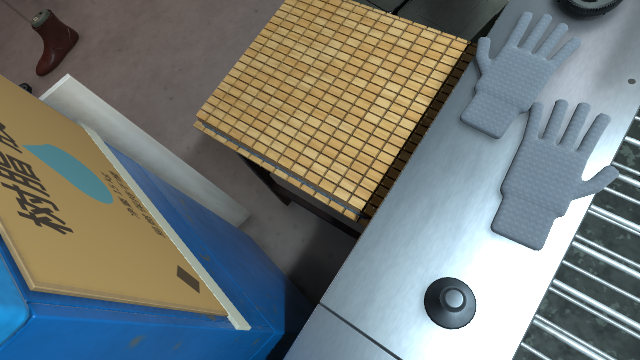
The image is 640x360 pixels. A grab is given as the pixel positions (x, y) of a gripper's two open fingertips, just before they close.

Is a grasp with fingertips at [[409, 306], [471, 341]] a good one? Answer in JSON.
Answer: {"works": false, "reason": "slips"}

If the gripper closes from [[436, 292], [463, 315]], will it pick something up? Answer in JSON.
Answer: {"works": false, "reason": "too_narrow"}

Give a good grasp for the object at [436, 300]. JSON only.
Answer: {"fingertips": [[423, 278], [477, 330]]}

